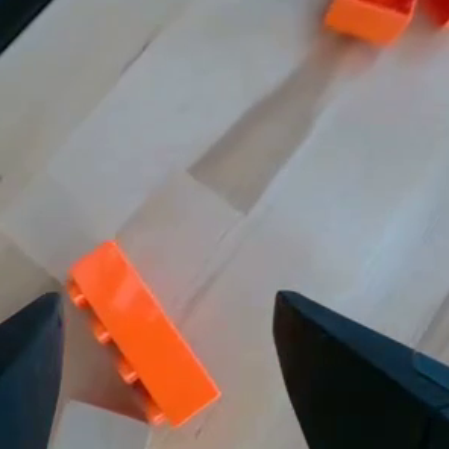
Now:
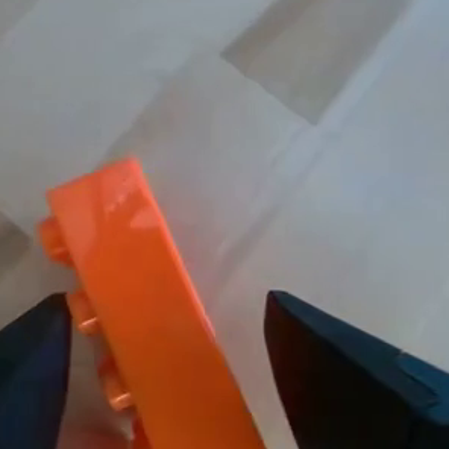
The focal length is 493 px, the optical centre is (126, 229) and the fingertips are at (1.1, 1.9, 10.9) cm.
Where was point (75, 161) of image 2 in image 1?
[93, 241]
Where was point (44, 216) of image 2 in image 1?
[69, 278]
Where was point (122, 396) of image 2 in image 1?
[131, 374]
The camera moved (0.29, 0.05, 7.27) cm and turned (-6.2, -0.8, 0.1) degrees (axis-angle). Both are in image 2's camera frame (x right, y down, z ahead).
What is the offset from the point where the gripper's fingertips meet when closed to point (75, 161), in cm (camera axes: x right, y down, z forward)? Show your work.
In image 1: (93, 241)
Lens distortion: small
Corrected for the turn = (93, 241) rotated by (6.2, 0.8, -0.1) degrees = (100, 188)
Shift in y = 188 - 161 = 27 px
Pixels from centre = 188 - 229 = -41 px
Depth = (focal length × move down - pixels from centre × move ahead) / shift = (493 × 0.05 - (-41) × 7.27) / 27 = (24.65 - (-298.07)) / 27 = 322.72 / 27 = 12.0 cm
Right of the camera = (x - centre x) × depth / focal length = (75 - 126) × 12.0 / 493 = -1.2 cm
Down from the camera = (y - centre y) × depth / focal length = (161 - 229) × 12.0 / 493 = -1.7 cm
From the fingertips = (right, down, depth) - fingertips = (-1.2, -1.7, 12.0) - (1.1, 1.9, 10.9) = (-2.3, -3.6, 1.1) cm
Would closing now pinch that exact spot? no
